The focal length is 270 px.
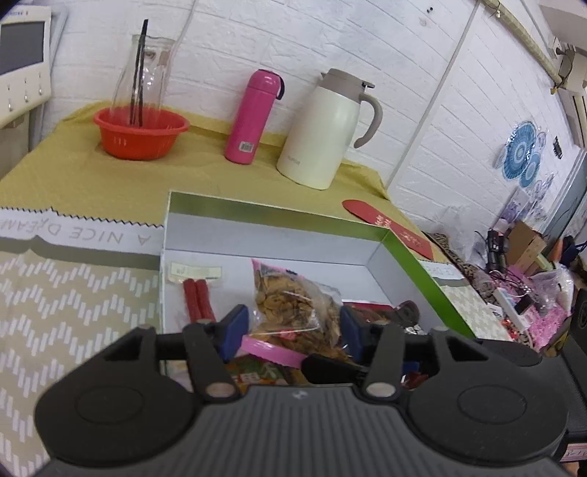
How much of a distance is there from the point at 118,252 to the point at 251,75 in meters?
0.409

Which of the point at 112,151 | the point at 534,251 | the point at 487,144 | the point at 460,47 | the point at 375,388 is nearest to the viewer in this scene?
the point at 375,388

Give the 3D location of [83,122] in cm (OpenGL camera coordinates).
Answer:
(-45.1, 24.9, -38.2)

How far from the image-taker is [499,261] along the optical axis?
1002 millimetres

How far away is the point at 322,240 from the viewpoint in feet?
1.047

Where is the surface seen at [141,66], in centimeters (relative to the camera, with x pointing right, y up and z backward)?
(-25.1, 27.6, -30.4)

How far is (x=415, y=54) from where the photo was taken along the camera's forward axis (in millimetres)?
545

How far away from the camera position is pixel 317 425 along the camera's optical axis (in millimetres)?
48

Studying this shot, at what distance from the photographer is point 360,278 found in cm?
35.4

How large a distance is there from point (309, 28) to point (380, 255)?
19.40 inches

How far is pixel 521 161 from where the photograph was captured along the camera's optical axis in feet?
3.126

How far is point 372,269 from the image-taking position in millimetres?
372

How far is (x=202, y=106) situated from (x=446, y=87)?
26.24 inches

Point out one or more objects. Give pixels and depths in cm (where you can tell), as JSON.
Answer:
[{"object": "pink flask", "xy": [253, 113], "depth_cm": 47.8}, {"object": "red envelope", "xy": [385, 224]}, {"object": "glass carafe", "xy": [146, 71]}, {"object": "red basket", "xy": [141, 132], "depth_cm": 32.8}, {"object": "cream jug", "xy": [323, 128], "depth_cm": 50.8}]

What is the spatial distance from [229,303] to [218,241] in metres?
0.068

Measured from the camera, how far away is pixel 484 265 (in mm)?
897

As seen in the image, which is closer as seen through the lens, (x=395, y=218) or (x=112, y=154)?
(x=112, y=154)

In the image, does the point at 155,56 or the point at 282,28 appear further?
the point at 282,28
